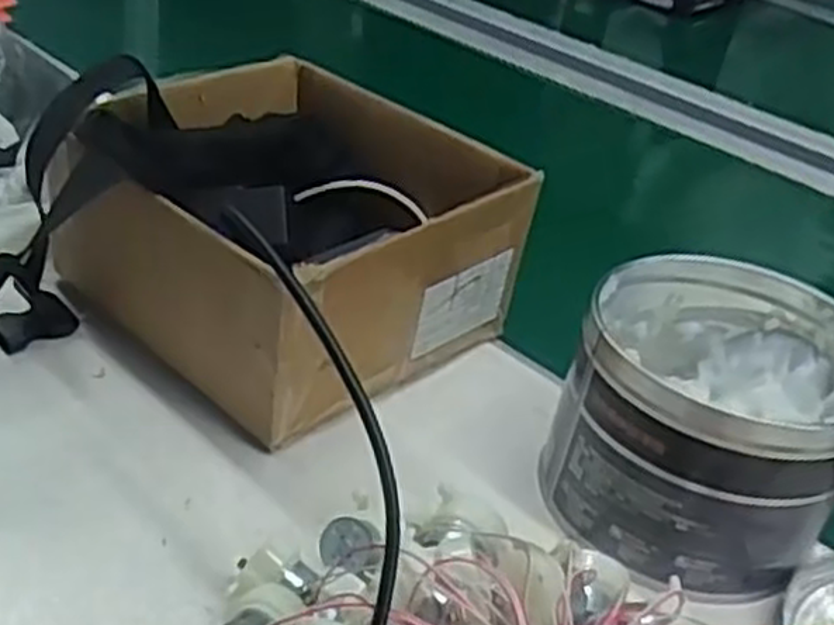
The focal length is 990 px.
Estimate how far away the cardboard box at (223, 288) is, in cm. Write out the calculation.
Edge pixels: (159, 88), (501, 330)
Actual size ≈ 23.9 cm
Size in the image = √((501 - 159)² + (330 - 88)²) = 419 px
Distance = focal length · actual size / size in the image = 990 · 23.9 / 419 = 56.5 cm
